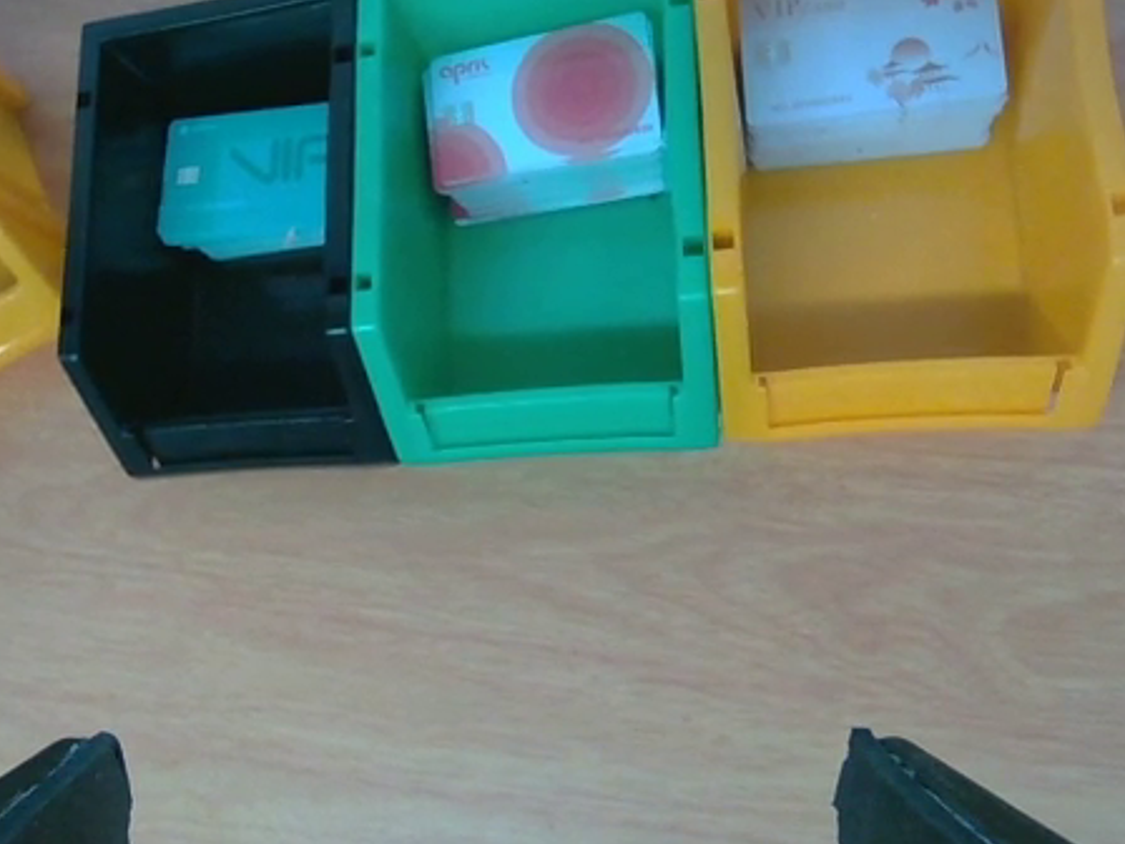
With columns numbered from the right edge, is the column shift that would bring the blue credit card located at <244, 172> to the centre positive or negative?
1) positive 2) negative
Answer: 2
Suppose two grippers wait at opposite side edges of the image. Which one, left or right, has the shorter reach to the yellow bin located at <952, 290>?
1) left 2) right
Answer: 2
